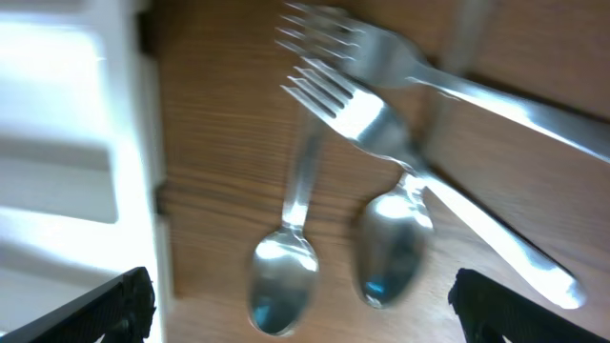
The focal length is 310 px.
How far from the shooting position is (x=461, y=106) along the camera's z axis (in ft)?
0.51

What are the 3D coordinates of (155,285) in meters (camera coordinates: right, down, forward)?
(-0.082, 0.064, 0.171)

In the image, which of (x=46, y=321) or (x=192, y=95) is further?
(x=192, y=95)

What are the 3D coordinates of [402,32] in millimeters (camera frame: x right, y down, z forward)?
(49, -68, 151)

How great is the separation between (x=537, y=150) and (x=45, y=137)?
0.31 metres

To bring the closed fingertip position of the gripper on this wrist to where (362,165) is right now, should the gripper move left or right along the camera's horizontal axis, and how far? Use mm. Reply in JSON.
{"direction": "right", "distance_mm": 34}

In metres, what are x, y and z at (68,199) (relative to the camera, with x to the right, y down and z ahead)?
(-0.166, 0.021, 0.218)

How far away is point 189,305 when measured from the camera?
0.777 ft

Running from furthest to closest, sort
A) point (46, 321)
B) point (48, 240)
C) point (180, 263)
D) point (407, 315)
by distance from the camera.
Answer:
point (48, 240), point (180, 263), point (407, 315), point (46, 321)

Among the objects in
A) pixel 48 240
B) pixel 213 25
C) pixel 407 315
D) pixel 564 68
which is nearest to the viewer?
pixel 564 68

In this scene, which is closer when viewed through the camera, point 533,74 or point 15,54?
point 533,74

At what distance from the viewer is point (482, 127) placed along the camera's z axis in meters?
0.15

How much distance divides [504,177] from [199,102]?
175mm

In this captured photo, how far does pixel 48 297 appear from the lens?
0.27 metres

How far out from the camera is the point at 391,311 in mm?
199

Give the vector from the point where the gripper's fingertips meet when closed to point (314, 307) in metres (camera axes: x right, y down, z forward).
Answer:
(0.008, 0.059, 0.117)

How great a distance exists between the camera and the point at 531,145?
15.3 centimetres

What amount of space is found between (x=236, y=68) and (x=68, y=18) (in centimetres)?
11.0

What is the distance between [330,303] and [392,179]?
0.10 m

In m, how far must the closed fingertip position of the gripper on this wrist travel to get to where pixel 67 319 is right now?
0.06

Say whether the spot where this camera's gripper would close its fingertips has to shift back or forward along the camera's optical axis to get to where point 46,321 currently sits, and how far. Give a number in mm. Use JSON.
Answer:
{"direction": "back", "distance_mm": 33}

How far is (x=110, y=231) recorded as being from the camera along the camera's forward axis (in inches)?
9.03

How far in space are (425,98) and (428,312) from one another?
13.2 cm

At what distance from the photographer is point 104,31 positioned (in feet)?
0.45

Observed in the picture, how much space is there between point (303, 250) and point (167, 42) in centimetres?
15.0

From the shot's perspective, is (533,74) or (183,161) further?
(183,161)

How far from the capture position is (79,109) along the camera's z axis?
0.21 m
